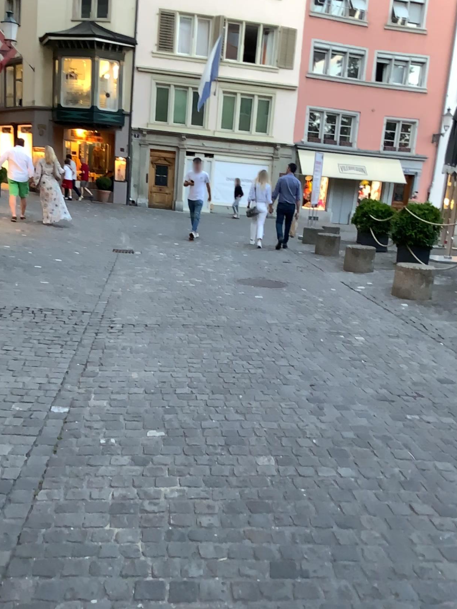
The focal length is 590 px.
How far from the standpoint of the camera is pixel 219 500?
2.39m

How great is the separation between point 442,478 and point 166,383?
1709mm

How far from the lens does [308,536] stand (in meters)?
2.18

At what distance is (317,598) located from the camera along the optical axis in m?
1.86

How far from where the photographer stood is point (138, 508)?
231 cm

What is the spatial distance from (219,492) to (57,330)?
2646 mm

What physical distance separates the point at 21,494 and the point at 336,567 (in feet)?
4.13

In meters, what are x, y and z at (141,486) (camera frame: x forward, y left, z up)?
(2.47, 0.36, -0.76)

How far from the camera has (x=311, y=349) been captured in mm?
4653

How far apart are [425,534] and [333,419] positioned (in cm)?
109

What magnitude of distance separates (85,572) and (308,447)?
4.40ft

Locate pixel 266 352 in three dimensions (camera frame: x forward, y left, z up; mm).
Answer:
(4470, -289, -368)

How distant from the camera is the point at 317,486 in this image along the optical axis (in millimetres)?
2558

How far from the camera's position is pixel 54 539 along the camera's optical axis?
2097mm

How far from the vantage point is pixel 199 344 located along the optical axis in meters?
4.54

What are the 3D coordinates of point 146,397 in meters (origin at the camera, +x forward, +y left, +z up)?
(3.45, 0.48, -0.54)

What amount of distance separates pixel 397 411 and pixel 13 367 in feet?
7.98

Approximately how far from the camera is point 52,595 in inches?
71.3
